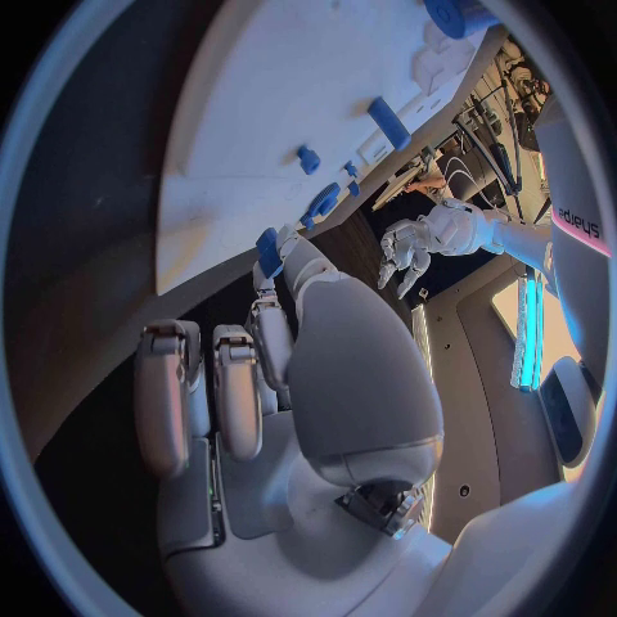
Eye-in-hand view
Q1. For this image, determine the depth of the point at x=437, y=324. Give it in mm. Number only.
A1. 1883

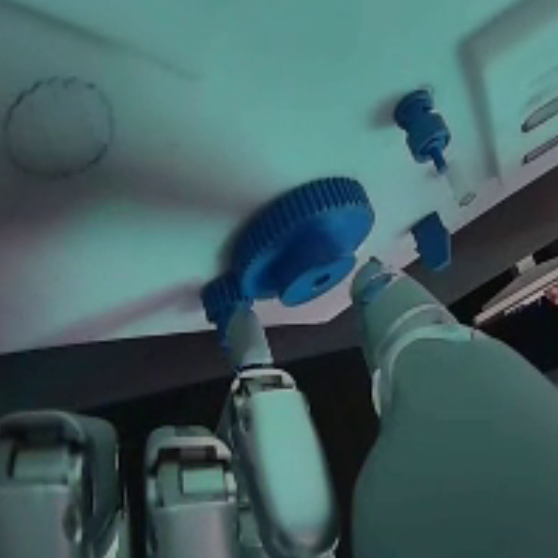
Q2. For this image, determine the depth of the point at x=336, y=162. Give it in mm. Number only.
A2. 134

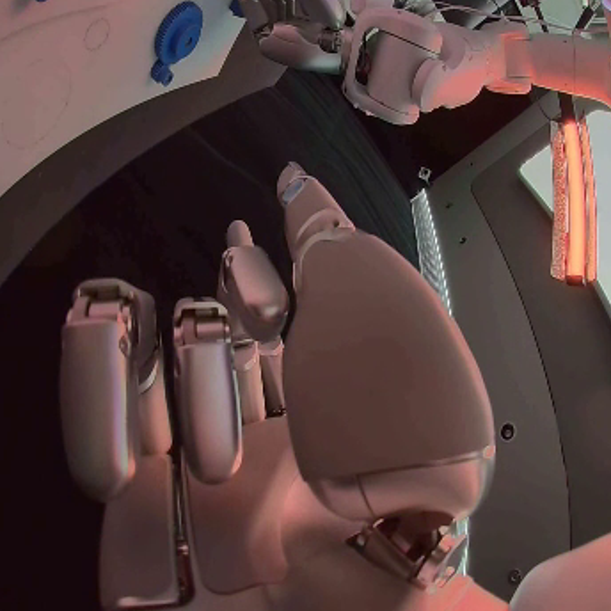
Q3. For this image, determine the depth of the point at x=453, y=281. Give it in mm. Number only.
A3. 1618

